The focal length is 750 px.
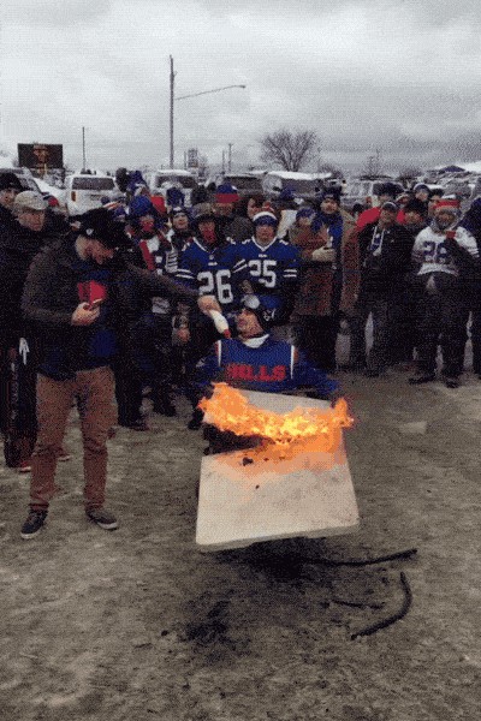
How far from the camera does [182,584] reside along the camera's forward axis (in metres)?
4.46

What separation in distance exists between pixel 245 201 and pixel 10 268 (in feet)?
15.1

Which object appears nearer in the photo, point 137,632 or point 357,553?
point 137,632

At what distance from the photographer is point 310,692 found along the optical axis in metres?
3.45

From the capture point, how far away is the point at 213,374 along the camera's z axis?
5.39m

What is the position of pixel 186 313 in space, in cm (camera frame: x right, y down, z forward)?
(-54, -48, 761)

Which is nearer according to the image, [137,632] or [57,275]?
[137,632]

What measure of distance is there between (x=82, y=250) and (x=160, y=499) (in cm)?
203

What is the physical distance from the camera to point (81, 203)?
2675cm

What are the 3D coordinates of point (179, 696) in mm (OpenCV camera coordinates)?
(-277, 1535, 3424)

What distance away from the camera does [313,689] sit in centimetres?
348

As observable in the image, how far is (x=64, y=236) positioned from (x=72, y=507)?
2.01 metres

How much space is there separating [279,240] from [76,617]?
4638mm

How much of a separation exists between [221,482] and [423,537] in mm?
1786

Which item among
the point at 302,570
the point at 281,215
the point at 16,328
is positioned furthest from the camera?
the point at 281,215

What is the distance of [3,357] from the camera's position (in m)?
6.52

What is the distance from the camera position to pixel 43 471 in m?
5.12

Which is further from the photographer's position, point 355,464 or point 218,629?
point 355,464

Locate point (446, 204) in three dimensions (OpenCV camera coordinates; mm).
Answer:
(2501, -1889, 9094)

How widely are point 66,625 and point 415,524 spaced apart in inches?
102

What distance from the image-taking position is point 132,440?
7.07m

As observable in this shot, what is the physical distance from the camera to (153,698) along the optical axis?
134 inches

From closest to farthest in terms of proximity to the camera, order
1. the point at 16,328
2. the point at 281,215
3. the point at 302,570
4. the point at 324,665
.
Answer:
the point at 324,665
the point at 302,570
the point at 16,328
the point at 281,215
